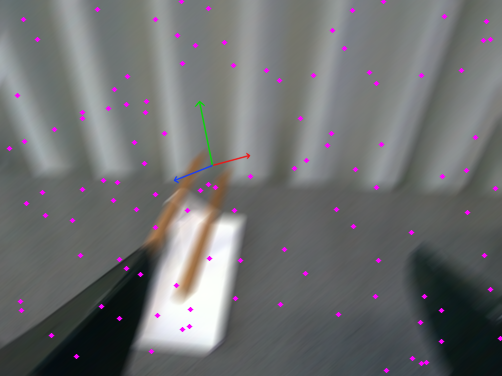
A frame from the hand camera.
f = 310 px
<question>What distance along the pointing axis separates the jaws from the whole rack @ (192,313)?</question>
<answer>19.2 cm forward.</answer>
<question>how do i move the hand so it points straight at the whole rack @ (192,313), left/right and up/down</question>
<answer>8.3 cm to the left and 26.6 cm down to line up with the whole rack @ (192,313).</answer>
